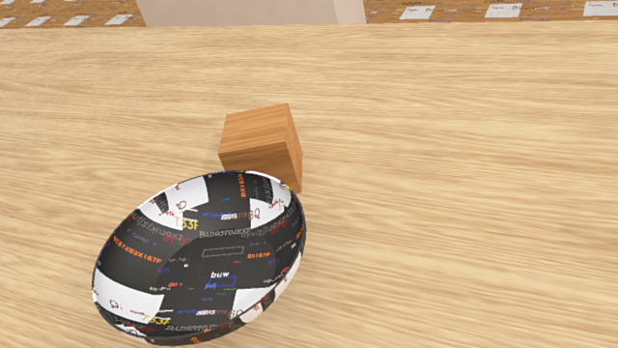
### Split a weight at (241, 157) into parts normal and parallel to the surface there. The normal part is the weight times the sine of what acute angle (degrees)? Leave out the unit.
0

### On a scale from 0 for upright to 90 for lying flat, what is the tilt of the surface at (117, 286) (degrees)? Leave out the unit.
40

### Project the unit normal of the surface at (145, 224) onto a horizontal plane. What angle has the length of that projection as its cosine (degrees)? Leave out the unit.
31

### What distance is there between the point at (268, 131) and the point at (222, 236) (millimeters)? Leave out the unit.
72

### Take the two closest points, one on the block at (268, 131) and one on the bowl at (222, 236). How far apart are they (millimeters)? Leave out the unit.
5

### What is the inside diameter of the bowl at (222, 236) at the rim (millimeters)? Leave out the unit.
119

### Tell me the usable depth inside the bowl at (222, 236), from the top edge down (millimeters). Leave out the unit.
28

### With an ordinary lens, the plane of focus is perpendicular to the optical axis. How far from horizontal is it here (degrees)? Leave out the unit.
52

